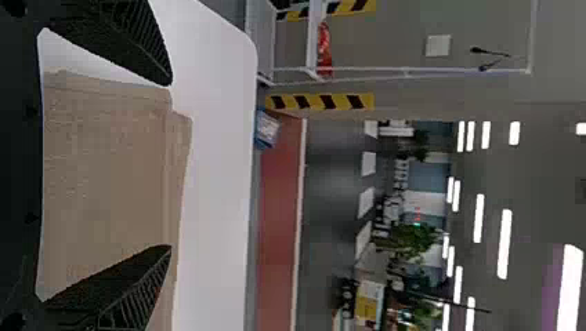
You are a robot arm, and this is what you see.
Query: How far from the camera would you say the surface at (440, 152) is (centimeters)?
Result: The camera is 1289.3 cm from the surface at (440, 152).
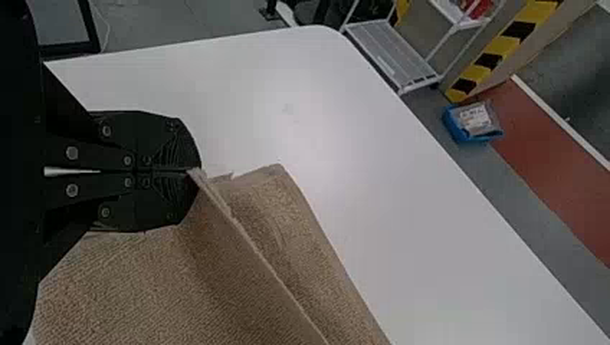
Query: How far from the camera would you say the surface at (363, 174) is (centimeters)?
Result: The camera is 30.2 cm from the surface at (363, 174).
